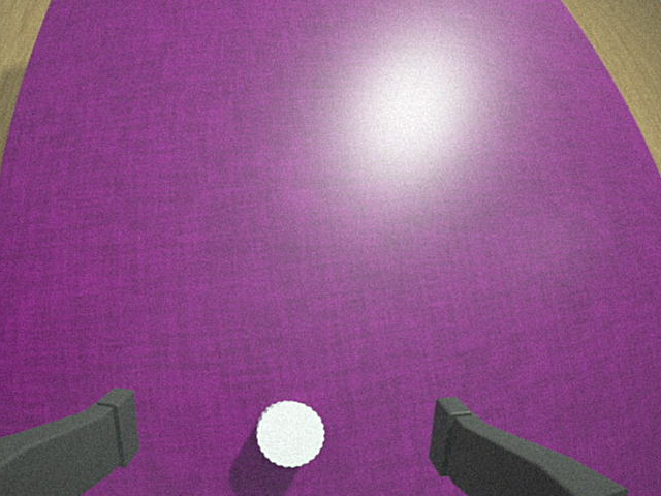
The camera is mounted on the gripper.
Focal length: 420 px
Seen from the camera, the spot at pixel <31, 107> lies at a depth of 12 inches.
The direct distance between the spot at pixel <31, 125> and the cap at <289, 433> works out to 13 inches.
Along the camera's viewing axis, the spot at pixel <372, 76> is 15 inches out.
The spot at pixel <285, 212> has a depth from the camera of 12 inches.
When the spot at pixel <31, 125> and the cap at <289, 433> are compared by camera distance, the farther is the spot at pixel <31, 125>.
Between the spot at pixel <285, 212> and the spot at pixel <372, 76>, the distance is 7 inches.
The depth of the spot at pixel <479, 389> exceeds that of the spot at pixel <249, 482> by 2 inches.
The spot at pixel <640, 486> appears at a camera distance of 11 inches.
